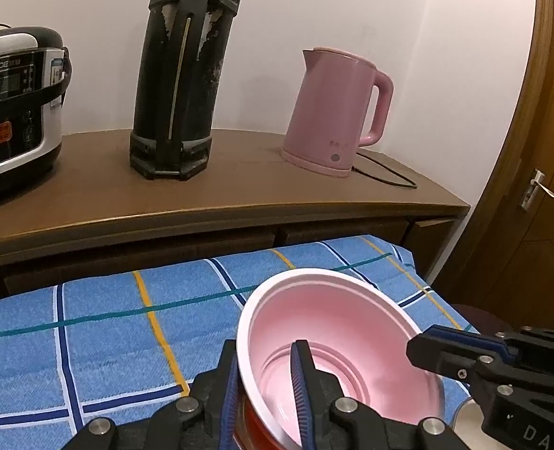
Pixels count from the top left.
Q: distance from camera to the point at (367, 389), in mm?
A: around 152 mm
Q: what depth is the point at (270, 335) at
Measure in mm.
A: around 154 mm
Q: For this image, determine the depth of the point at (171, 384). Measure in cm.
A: around 16.4 cm
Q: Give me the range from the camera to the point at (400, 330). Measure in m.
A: around 0.153 m
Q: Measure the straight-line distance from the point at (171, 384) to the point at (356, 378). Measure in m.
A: around 0.123 m
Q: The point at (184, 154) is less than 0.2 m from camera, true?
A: nope
